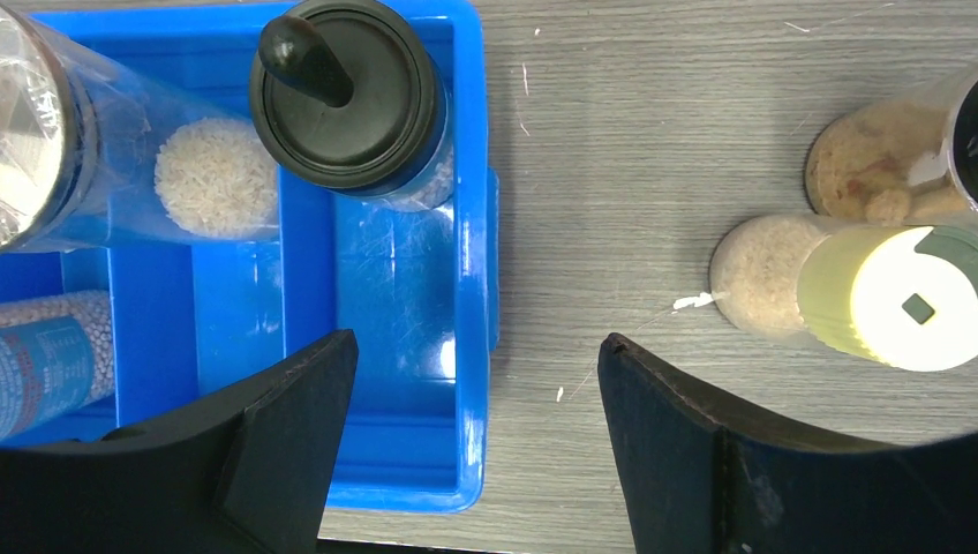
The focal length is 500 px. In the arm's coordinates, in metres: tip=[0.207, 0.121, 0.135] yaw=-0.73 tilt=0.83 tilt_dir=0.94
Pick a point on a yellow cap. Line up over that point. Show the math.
Yellow cap: pixel (887, 282)
Going straight down, the gripper lands at: (486, 325)
Gap right in the picture ≈ 0.129 m
Gap up in the picture ≈ 0.019 m
Picture right, in the arm's axes = (cos(yaw), sin(yaw)) = (cos(-0.73), sin(-0.73)) = (0.745, -0.667)
Picture up, in the arm's axes = (-sin(yaw), cos(yaw)) = (0.667, 0.745)
Move = gap right × picture right + gap up × picture up = 0.129 × (0.745, -0.667) + 0.019 × (0.667, 0.745) = (0.109, -0.072) m
Goal = tip + move = (0.207, 0.121) + (0.109, -0.072) = (0.316, 0.049) m
Length of the move = √(0.109² + (-0.072)²) = 0.131 m
Lined up already (within 0.02 m)? 0.131 ≥ 0.02, so no
